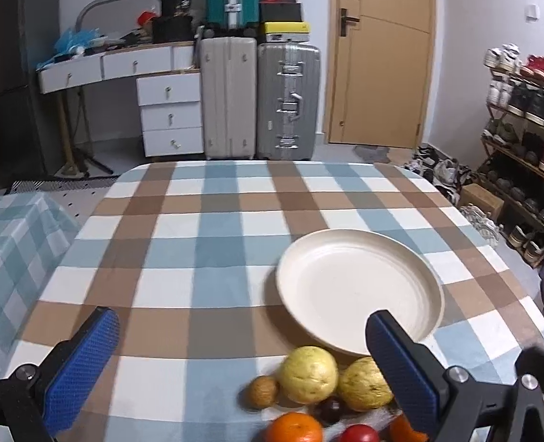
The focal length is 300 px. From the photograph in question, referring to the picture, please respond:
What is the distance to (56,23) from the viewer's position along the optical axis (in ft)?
4.19

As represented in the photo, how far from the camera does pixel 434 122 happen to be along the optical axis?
2.27 m

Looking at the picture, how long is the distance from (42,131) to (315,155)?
188.2 centimetres

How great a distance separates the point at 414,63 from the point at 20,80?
286.8 cm

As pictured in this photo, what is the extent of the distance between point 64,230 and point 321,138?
1966mm

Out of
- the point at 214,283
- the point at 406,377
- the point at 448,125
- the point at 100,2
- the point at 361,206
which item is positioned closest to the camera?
the point at 406,377

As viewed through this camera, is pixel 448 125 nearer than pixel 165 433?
No

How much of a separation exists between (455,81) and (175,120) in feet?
7.14

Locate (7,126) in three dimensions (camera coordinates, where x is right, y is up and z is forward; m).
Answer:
(-1.685, 0.632, 1.254)

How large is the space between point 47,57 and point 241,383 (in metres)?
2.13

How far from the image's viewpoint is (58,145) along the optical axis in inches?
62.40

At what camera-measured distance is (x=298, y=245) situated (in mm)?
364

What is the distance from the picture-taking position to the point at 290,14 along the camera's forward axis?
1.41 m

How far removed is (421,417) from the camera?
68mm

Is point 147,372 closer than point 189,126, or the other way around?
point 147,372

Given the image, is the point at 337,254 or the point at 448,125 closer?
the point at 337,254

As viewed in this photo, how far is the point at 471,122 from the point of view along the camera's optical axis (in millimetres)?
1803

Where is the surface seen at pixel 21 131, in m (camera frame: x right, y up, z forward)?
(-1.561, 0.586, 1.301)

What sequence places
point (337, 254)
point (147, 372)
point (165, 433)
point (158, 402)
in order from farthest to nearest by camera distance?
point (337, 254), point (147, 372), point (158, 402), point (165, 433)

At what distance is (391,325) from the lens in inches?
3.97

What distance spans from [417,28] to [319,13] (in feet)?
2.88

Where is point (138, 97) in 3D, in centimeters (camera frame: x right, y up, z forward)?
(-71.7, 69.1, 140.2)

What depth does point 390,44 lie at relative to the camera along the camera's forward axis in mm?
1904
